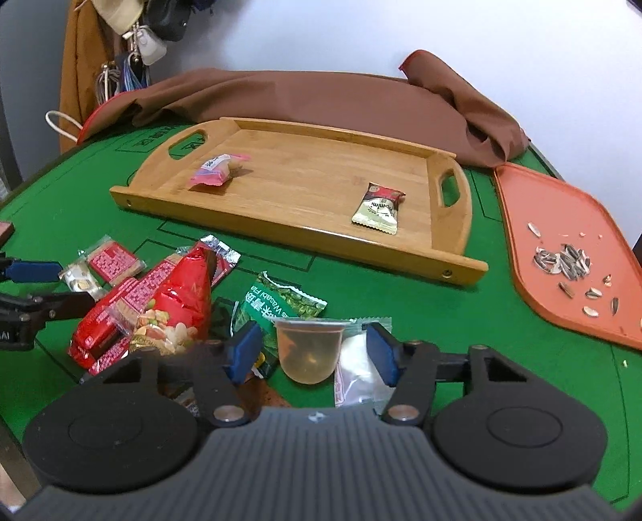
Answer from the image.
**Question:** What depth does the camera see the jelly cup at <309, 349> at? Reply in plain English.
**Answer:** In this image, the depth of the jelly cup at <309, 349> is roughly 149 millimetres.

**Question:** what is distance of point <474, 178> to the camera
Reply in plain English.
**Answer:** From the lens, point <474, 178> is about 393 millimetres away.

**Question:** Say which is nearer to the lens: point <303, 78> or point <508, 316>. Reply in plain English.
**Answer:** Measured from the camera, the closer of point <303, 78> and point <508, 316> is point <508, 316>.

**Question:** which is deeper point <506, 109> or point <244, 227>
Reply in plain English.
**Answer:** Of point <506, 109> and point <244, 227>, the one farther from the camera is point <506, 109>.

